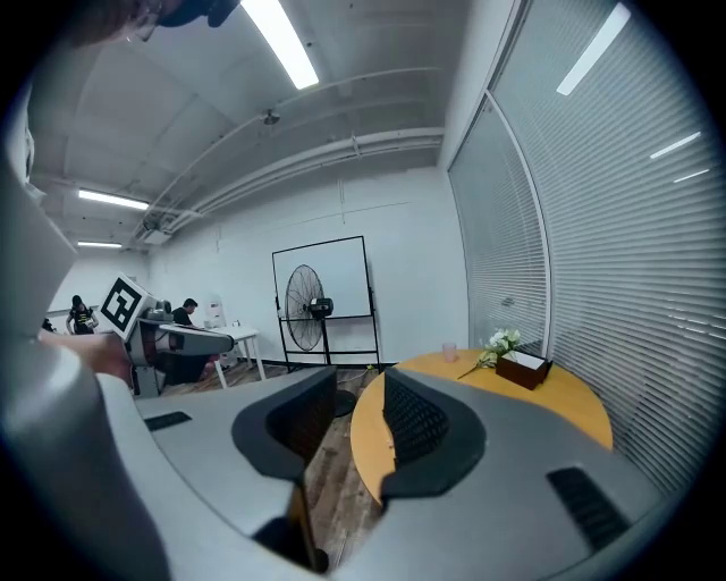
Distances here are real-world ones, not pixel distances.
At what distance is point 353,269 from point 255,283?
1.805 meters

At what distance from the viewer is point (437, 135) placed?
1611 mm

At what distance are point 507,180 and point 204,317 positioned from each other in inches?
196.85

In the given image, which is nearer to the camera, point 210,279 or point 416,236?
point 416,236

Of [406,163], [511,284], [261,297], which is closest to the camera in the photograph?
[511,284]

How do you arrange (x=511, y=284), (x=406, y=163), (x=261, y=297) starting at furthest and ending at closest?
(x=261, y=297)
(x=406, y=163)
(x=511, y=284)

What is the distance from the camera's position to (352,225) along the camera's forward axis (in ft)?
7.671

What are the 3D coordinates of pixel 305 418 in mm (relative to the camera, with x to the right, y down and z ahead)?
(-28, 65, 71)

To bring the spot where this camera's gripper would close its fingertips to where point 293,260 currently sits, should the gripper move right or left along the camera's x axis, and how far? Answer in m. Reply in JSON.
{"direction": "left", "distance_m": 0.889}

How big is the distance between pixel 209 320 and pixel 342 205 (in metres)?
3.270

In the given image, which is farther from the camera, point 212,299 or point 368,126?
point 212,299

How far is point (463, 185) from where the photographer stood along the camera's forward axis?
1.529 metres

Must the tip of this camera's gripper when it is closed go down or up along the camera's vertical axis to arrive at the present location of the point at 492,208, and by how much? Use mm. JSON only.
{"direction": "up", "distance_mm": 673}

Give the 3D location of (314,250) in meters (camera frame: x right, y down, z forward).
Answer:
(-0.591, -0.449, 2.096)

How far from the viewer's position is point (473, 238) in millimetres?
1546

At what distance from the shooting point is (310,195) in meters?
2.454

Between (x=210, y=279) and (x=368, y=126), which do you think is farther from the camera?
(x=210, y=279)

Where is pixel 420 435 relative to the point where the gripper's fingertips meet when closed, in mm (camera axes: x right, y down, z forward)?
(36, 21, -40)

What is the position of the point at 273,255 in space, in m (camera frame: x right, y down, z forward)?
(-1.203, -0.412, 2.192)

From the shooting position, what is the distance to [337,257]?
205.3 centimetres

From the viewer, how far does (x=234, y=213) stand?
2.763m

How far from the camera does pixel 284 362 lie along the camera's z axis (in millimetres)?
2567

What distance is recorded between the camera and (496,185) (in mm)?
990

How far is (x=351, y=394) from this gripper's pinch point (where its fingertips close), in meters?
2.039

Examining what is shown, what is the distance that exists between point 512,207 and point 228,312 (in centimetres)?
415.1

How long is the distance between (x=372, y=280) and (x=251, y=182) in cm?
233.1

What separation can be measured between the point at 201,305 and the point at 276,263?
255.8 cm
